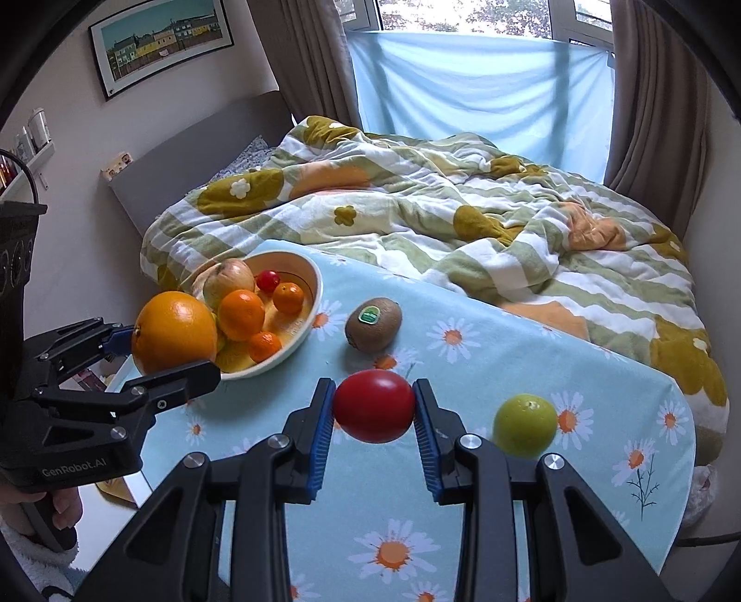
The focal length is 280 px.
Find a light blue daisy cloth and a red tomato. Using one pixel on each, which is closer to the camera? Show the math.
Light blue daisy cloth: pixel (486, 371), depth ≈ 25.8 cm
Red tomato: pixel (373, 405), depth ≈ 10.5 cm
Comparison: 10.5 < 25.8
Answer: red tomato
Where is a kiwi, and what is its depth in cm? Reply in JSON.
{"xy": [374, 323], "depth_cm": 27.4}
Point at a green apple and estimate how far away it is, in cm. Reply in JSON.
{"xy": [524, 424], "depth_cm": 17.6}
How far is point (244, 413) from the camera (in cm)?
27.0
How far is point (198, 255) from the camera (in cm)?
79.7
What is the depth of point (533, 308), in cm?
48.2
